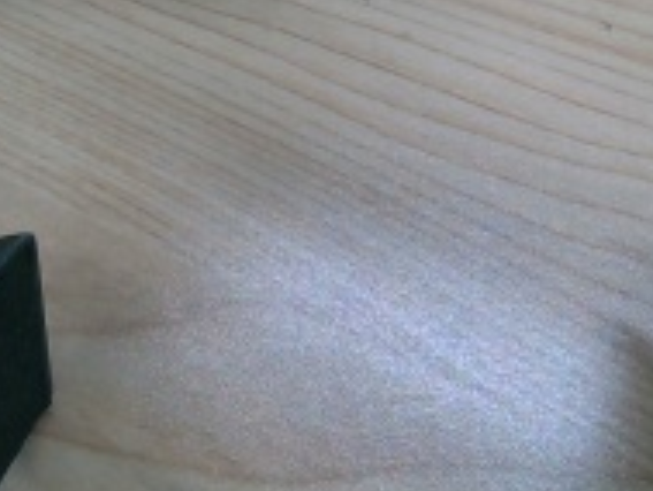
**Say the depth of pixel [112, 478].**
6.7cm.

**Give the depth of pixel [478, 46] relative to the camera.**
9.4cm.

**What's the range from the camera to pixel [281, 485]?**
6.8cm.

**Could you estimate how far pixel [488, 433] is from the camera?**
7.1cm.

**What's the depth to pixel [202, 278]?**
7.7cm.

**Next, the distance between pixel [488, 433] and pixel [112, 478].**
3.5cm.

**Estimate the distance that separates pixel [226, 250] and pixel [478, 46].**
4.2cm.

